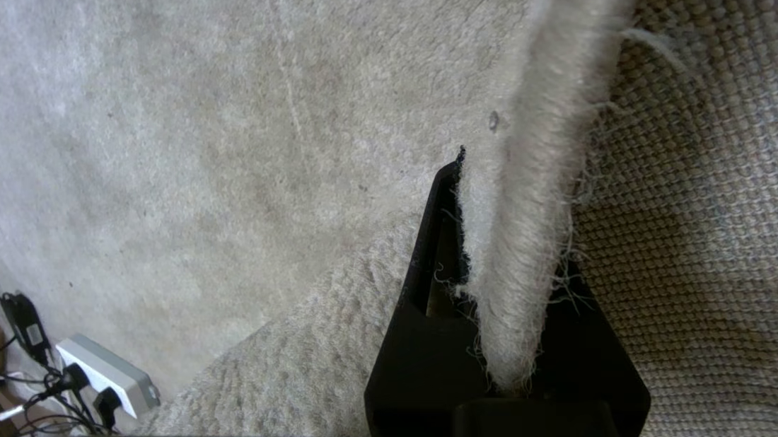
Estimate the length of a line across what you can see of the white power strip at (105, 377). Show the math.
True size: about 6.0 cm
Edges: (96, 390), (120, 357)
Apparent size = sqrt((120 - 96)^2 + (390 - 357)^2) = 41 px
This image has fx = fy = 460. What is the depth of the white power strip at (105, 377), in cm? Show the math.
Depth = focal length * true size / apparent size = 460 * 6.0 / 41 = 67.3 cm
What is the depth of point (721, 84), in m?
0.14
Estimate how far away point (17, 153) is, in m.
0.60
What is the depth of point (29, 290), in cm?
83.9
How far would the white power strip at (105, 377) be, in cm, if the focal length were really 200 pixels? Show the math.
Depth = focal length * true size / apparent size = 200 * 6.0 / 41 = 29.3 cm
